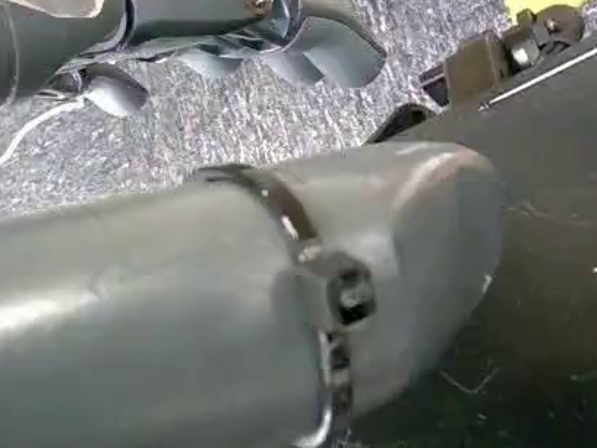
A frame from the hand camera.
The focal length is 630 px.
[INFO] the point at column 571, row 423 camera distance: 6.0 cm
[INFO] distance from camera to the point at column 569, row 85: 13.0 cm
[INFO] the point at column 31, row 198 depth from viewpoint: 94.7 cm
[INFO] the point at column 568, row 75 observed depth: 13.8 cm
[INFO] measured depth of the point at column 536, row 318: 7.3 cm
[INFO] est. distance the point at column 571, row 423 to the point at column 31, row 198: 99.6 cm
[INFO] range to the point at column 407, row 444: 7.0 cm
